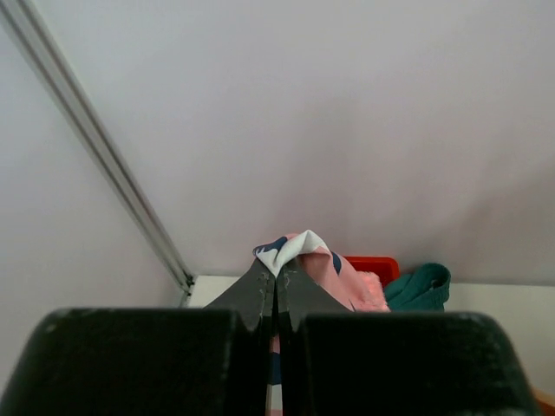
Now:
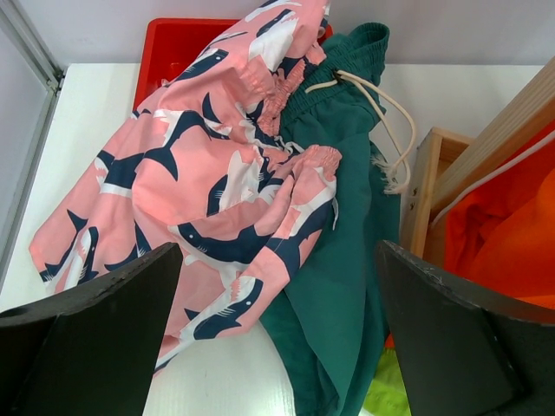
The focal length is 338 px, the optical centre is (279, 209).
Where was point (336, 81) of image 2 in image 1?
hidden
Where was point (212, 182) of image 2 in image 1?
out of view
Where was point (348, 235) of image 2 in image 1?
out of view
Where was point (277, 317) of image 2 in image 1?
out of view
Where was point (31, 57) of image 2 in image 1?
[174, 273]
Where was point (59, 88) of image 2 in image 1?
[188, 292]
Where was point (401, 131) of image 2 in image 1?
hidden
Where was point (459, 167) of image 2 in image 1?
out of view
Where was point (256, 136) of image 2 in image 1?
hidden
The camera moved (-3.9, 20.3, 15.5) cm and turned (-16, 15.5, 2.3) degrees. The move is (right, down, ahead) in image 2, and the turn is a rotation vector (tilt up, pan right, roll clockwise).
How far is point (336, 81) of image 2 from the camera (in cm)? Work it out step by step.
Match in image 1: hidden, so can't triangulate
Depth by eye ≈ 45.6 cm
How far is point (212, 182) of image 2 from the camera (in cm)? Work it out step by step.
Match in image 1: out of view, so can't triangulate
Depth by eye ≈ 34.9 cm
